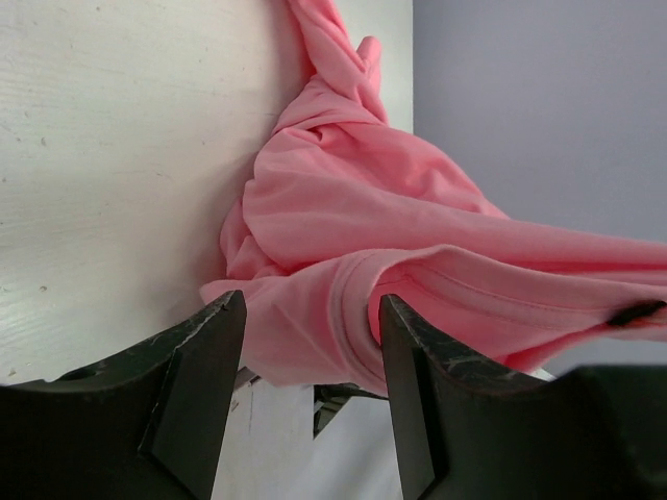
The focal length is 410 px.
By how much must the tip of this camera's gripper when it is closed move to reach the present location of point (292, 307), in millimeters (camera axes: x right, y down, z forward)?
(-10, 7, 33)

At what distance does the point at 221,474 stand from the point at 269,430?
0.059 metres

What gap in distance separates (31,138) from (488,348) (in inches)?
8.55

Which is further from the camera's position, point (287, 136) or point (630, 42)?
point (630, 42)

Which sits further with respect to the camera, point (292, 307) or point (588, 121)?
point (588, 121)

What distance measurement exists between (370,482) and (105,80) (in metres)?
0.594

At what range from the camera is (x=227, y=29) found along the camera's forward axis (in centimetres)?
27.1

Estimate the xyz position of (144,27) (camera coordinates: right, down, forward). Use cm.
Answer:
(-9.8, -12.2, 21.8)

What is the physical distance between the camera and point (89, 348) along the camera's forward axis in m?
0.206

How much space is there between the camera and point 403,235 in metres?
0.201

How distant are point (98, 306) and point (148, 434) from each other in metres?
0.161

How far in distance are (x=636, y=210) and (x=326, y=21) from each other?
1.735 feet

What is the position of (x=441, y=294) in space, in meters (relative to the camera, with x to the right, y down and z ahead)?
(0.051, 0.018, 0.180)

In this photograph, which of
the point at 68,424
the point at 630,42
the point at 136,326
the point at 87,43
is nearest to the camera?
the point at 68,424

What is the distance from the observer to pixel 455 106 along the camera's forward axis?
2.118ft

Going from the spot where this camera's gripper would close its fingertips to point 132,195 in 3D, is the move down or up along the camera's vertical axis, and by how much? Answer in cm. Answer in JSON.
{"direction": "up", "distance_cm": 4.9}

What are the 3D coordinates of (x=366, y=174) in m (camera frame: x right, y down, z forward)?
(0.027, -0.053, 0.272)

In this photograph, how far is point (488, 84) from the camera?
618mm

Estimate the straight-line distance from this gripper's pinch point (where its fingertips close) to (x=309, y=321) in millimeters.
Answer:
30

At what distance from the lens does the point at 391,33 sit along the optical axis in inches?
20.17

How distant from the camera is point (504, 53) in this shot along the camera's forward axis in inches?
23.54

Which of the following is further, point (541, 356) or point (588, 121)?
point (588, 121)

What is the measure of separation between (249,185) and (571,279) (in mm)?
182

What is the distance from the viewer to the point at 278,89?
1.061 ft

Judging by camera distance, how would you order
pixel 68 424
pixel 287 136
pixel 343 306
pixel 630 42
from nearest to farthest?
pixel 68 424 → pixel 343 306 → pixel 287 136 → pixel 630 42

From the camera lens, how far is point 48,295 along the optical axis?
187 millimetres

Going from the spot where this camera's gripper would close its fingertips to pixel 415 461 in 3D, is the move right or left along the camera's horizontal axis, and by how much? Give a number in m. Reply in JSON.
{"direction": "right", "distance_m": 0.025}
